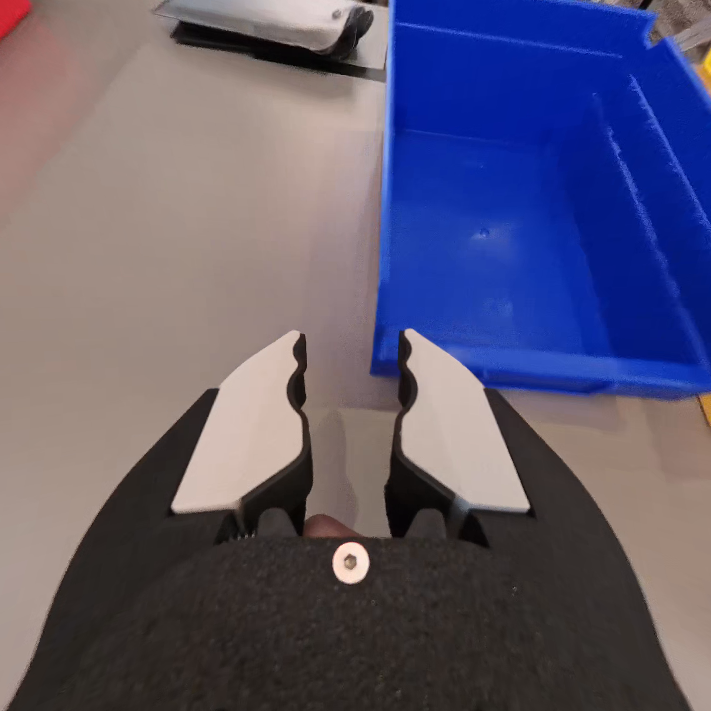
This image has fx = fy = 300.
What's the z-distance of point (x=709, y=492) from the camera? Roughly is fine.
The depth is 20 centimetres.

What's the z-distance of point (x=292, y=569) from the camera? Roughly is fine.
The depth is 5 centimetres.

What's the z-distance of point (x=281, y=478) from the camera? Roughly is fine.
The depth is 7 centimetres.

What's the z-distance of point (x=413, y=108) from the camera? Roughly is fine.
The depth is 30 centimetres.

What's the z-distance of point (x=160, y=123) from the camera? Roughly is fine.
The depth is 29 centimetres.

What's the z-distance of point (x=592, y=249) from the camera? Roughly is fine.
The depth is 26 centimetres.

